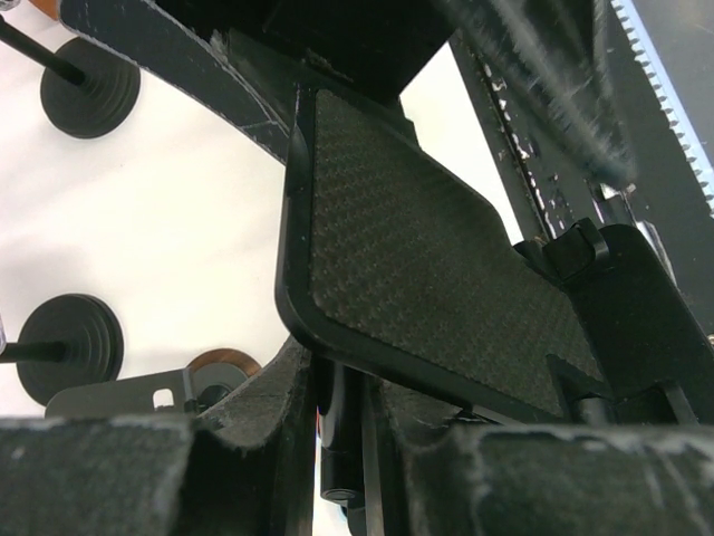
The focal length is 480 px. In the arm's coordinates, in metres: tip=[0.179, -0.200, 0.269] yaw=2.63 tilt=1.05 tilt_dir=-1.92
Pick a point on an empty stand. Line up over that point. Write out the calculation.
Empty stand: at (424, 290)
Spot straight below the gripper: (426, 336)
Offset right in the picture: about 0.032 m
Offset up in the picture: about 0.005 m
Picture right, in the arm's axes = (cos(yaw), sin(yaw)) = (cos(2.63), sin(2.63)) = (-0.872, 0.490)
Picture up, in the arm's axes = (-sin(yaw), cos(yaw)) = (-0.490, -0.872)
Move = offset right * picture right + offset up * picture up = 0.032 * (-0.872, 0.490) + 0.005 * (-0.490, -0.872) = (-0.030, 0.011) m
New position = tip + move = (0.179, -0.200) + (-0.030, 0.011) = (0.149, -0.189) m
Length of the move = sqrt((-0.030)^2 + 0.011^2) = 0.032 m
Lined up before the move (within 0.02 m)? 0.032 >= 0.02, so no
